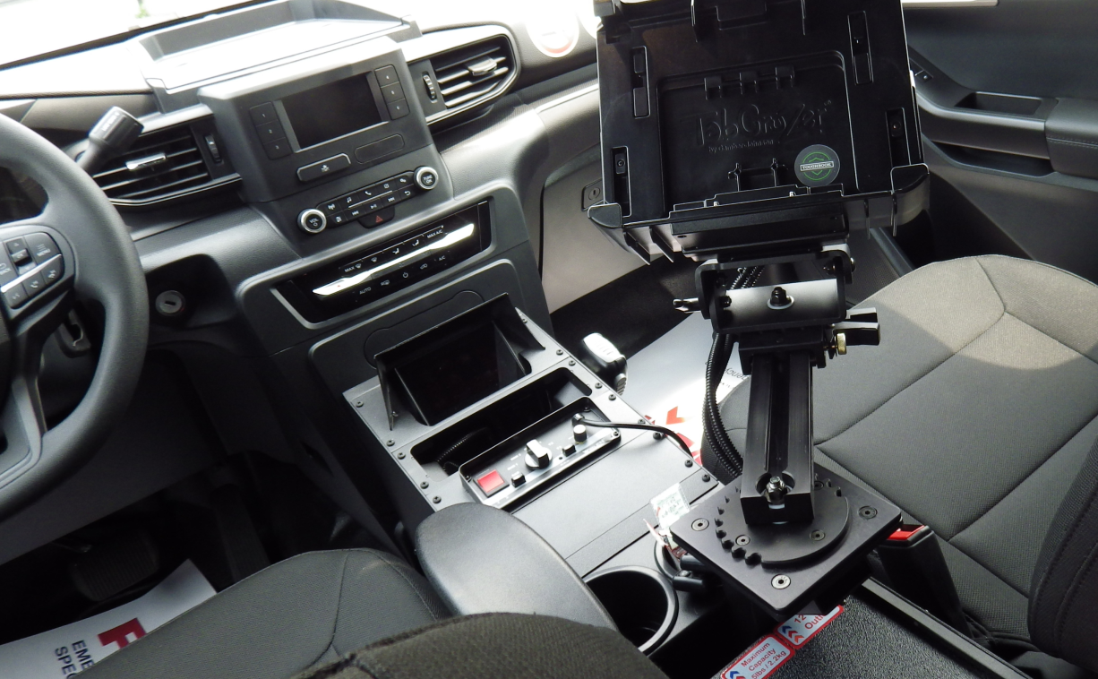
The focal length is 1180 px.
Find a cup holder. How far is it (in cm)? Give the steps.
Location: (637, 603)
Endpoints: (604, 571), (668, 633)
Size in pixels = √((668 - 604)² + (633 - 571)²) = 89 px
True size ≈ 7.6 cm
Depth = focal length × true size / size in pixels = 1180 × 7.6 / 89 = 100.8 cm
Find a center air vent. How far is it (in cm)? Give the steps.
Location: (163, 169)
Endpoints: (96, 181), (221, 159)
Size in pixels = √((221 - 96)² + (181 - 159)²) = 127 px
True size ≈ 12.7 cm
Depth = focal length × true size / size in pixels = 1180 × 12.7 / 127 = 118.0 cm
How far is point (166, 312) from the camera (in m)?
1.21
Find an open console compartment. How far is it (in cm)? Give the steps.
Location: (500, 421)
Endpoints: (416, 460), (581, 382)
Size in pixels = √((581 - 416)² + (460 - 382)²) = 183 px
True size ≈ 19.0 cm
Depth = focal length × true size / size in pixels = 1180 × 19.0 / 183 = 122.5 cm
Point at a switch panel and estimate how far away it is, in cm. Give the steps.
Location: (538, 455)
Endpoints: (469, 490), (605, 421)
Size in pixels = √((605 - 469)² + (490 - 421)²) = 153 px
True size ≈ 14.6 cm
Depth = focal length × true size / size in pixels = 1180 × 14.6 / 153 = 112.6 cm
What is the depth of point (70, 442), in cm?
96.7
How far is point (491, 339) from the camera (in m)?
1.31
